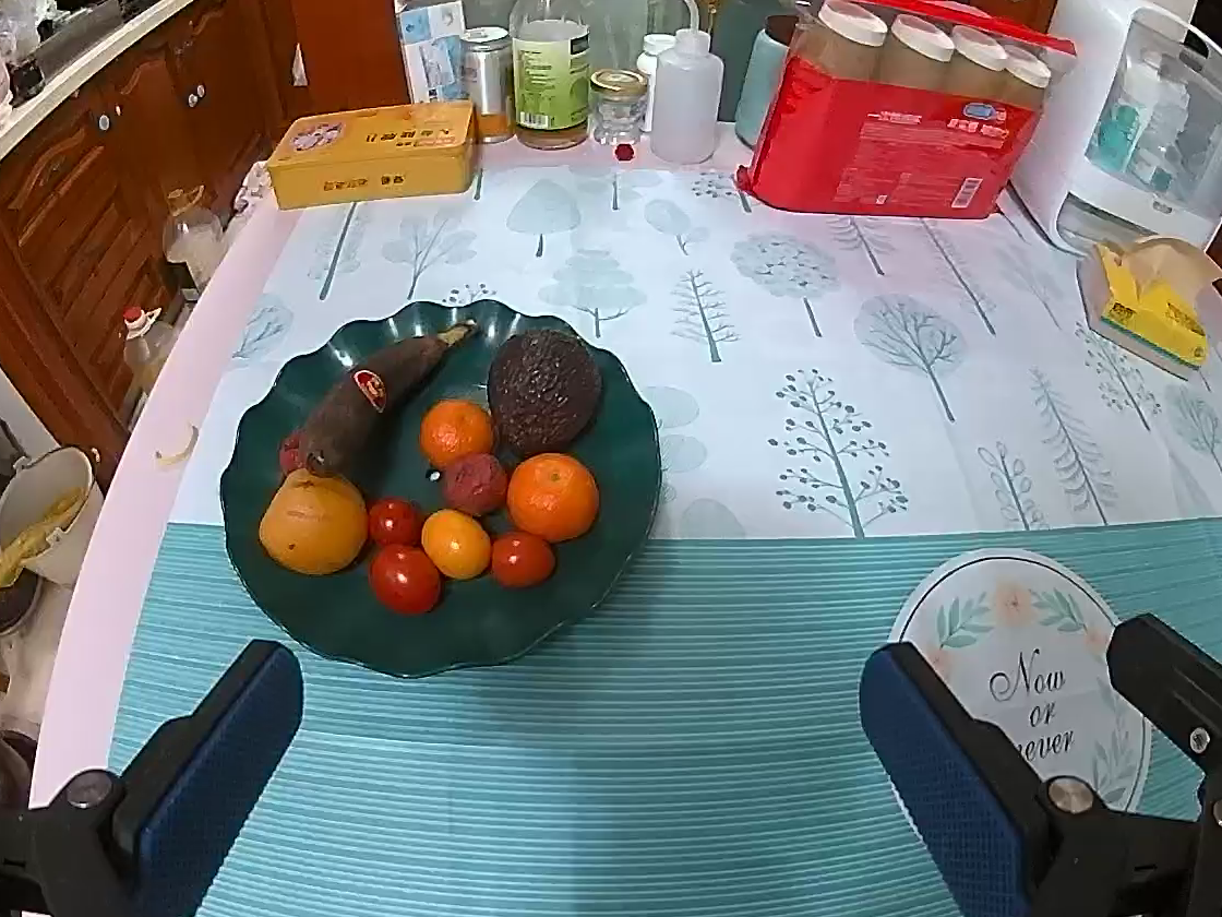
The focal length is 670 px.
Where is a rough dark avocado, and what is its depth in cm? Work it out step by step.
Location: (541, 391)
Endpoints: (534, 327), (555, 451)
Span in the image = √((555 - 534)² + (451 - 327)²) = 126 px
Physical span ≈ 6.7 cm
Depth = focal length · physical span / span in the image = 670 · 6.7 / 126 = 35.6 cm
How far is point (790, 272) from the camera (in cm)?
48.8
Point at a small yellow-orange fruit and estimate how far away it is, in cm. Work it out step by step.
Location: (456, 544)
Endpoints: (421, 545), (490, 545)
Span in the image = 490 - 421 = 69 px
Physical span ≈ 3.3 cm
Depth = focal length · physical span / span in the image = 670 · 3.3 / 69 = 32.0 cm
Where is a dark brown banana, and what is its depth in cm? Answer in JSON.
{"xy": [382, 400], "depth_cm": 35.6}
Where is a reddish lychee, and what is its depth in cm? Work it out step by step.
Location: (474, 483)
Endpoints: (444, 498), (505, 472)
Span in the image = √((505 - 444)² + (498 - 472)²) = 66 px
Physical span ≈ 3.3 cm
Depth = focal length · physical span / span in the image = 670 · 3.3 / 66 = 33.5 cm
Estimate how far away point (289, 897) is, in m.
0.23
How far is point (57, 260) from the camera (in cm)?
98.2
